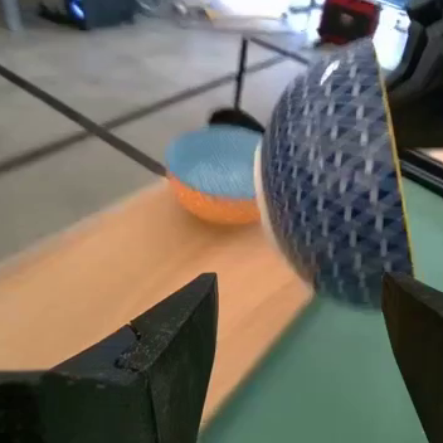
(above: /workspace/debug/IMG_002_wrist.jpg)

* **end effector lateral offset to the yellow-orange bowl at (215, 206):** Left: 5.5 cm.
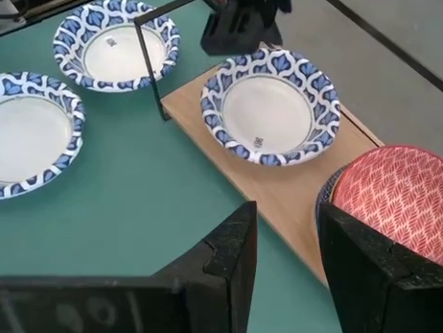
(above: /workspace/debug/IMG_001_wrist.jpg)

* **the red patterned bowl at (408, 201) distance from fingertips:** 23.5 cm.
